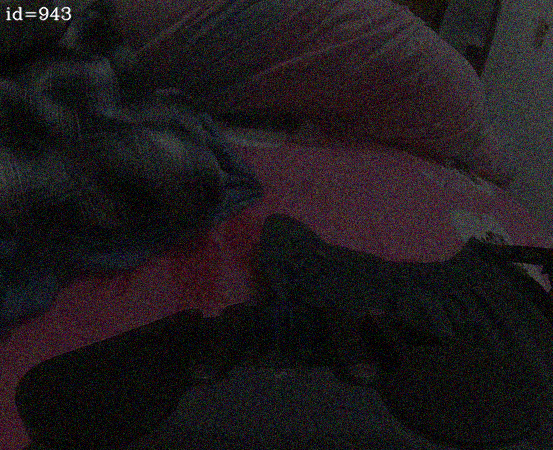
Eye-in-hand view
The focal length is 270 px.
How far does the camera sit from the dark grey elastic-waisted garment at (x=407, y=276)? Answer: Somewhere near 17.8 centimetres.
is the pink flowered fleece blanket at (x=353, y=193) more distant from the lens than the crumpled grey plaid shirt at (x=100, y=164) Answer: Yes.
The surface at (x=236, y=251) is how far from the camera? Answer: 18.1 centimetres, roughly.
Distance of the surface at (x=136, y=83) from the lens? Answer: Around 16.0 centimetres.
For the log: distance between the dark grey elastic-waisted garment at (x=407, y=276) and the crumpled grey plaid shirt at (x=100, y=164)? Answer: I'd say 20.5 centimetres.
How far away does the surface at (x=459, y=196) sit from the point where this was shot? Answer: Approximately 40.2 centimetres.
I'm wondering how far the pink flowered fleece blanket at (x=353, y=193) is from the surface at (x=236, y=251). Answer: That's roughly 16.8 centimetres.
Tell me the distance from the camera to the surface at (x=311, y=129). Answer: The depth is 43.1 centimetres.
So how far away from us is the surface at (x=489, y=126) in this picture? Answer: Approximately 59.7 centimetres.
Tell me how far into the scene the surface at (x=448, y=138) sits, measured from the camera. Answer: I'd say 45.8 centimetres.
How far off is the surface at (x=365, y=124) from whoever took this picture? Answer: Around 43.0 centimetres.
